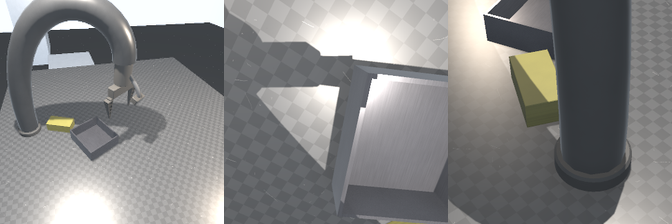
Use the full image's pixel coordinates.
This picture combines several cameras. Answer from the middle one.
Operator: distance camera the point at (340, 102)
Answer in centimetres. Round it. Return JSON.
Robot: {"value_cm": 21}
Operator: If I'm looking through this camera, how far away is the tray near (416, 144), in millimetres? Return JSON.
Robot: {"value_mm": 241}
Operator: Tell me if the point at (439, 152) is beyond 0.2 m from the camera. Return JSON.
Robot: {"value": true}
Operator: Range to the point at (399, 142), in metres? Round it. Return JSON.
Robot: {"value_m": 0.24}
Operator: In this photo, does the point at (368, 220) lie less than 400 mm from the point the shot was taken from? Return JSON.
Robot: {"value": true}
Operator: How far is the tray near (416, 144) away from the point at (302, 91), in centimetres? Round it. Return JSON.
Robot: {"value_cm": 14}
